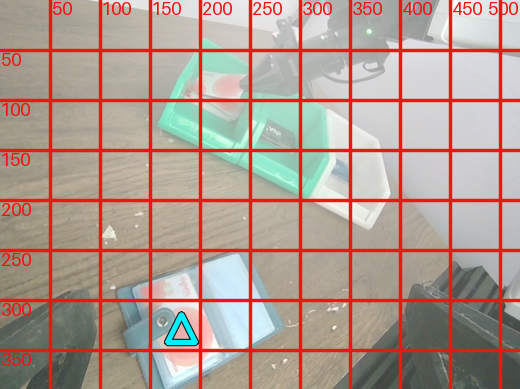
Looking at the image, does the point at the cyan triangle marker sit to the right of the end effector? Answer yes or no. no
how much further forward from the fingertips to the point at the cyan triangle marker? 0.162 m
